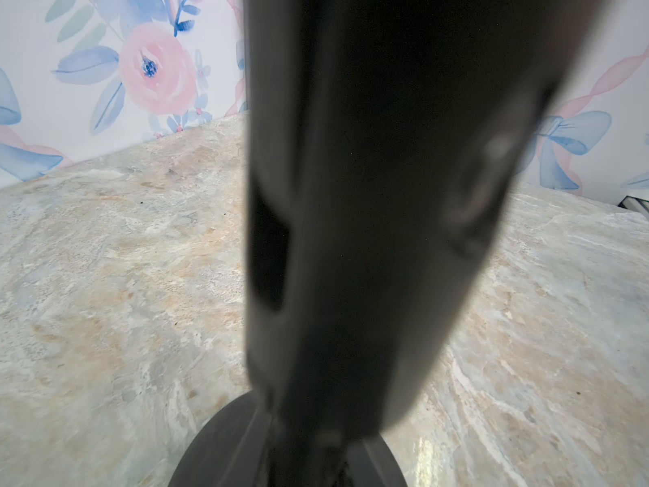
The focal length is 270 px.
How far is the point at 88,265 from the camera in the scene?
21.5cm

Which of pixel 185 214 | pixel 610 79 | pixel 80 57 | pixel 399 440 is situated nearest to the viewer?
pixel 399 440

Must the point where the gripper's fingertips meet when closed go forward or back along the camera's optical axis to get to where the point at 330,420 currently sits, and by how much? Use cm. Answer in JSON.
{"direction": "back", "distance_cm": 3.0}

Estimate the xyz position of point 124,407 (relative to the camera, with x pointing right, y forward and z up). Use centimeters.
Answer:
(-11.4, 14.4, -8.7)

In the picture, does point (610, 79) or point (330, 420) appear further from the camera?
point (610, 79)

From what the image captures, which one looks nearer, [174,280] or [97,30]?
[174,280]

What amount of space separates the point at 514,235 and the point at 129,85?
1.894 ft

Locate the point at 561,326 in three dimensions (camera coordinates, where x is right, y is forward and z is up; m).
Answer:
(0.200, 0.246, -0.066)

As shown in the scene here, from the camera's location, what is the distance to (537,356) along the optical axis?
218mm

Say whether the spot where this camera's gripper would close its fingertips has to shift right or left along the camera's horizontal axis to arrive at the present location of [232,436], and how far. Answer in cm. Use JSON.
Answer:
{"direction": "left", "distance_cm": 3.4}

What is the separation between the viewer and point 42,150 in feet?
1.067

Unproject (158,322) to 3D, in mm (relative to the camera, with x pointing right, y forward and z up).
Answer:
(-120, 186, -53)

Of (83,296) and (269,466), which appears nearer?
(269,466)

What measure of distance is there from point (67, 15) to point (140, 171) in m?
0.192

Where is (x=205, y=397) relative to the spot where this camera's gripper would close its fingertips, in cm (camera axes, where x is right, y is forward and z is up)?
(-6.4, 6.1, -3.4)

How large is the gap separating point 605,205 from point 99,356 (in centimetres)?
65.7

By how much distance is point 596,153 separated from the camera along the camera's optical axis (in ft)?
1.542

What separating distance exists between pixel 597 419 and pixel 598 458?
2.7cm

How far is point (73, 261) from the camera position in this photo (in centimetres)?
21.5

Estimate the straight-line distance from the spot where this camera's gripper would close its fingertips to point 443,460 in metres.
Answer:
0.111

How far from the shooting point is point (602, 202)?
19.63 inches

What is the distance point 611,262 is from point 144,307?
48.3 cm

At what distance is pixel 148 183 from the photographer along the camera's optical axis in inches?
12.68

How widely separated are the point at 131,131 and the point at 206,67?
0.642 ft

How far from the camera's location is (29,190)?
0.912ft

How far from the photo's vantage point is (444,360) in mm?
202

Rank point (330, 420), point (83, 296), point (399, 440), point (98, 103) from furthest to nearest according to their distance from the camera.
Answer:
point (98, 103) > point (83, 296) > point (399, 440) > point (330, 420)
